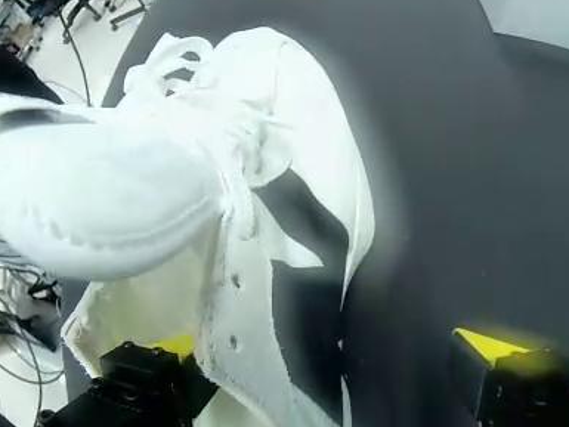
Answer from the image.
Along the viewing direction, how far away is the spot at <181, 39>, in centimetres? 26.0
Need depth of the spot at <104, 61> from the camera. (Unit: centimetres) 163.0
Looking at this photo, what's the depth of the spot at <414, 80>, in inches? 7.4
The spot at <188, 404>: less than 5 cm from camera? No.
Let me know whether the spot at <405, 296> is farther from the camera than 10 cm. Yes.
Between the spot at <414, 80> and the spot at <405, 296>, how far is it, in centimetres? 14.3
